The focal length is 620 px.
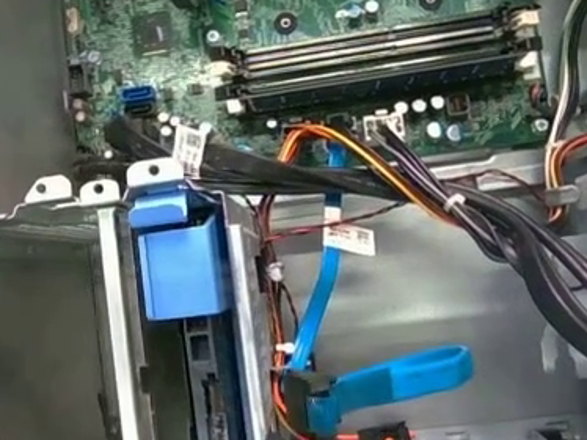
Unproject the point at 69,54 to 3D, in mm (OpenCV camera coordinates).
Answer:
(-124, -92, 337)

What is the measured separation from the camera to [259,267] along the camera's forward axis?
0.856ft

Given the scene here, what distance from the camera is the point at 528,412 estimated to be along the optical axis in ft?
1.082

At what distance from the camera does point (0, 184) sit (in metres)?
0.224

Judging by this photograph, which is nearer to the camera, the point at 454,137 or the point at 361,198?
the point at 361,198

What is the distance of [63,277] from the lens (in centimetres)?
29.8

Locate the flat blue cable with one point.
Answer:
(396, 377)

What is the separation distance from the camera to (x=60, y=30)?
1.089ft

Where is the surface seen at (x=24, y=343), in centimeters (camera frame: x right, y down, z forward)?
(-11.0, 5.0, 24.5)

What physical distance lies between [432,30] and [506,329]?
6.25 inches

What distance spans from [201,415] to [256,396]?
1.8 cm

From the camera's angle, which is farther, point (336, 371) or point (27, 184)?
point (336, 371)

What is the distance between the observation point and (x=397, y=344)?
0.336 meters

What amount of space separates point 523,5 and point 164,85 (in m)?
0.187

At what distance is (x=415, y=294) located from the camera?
1.109 feet

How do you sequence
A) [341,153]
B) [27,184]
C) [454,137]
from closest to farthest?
[27,184] → [341,153] → [454,137]

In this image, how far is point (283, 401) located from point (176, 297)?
2.99 inches

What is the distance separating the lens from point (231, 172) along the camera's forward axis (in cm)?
26.3
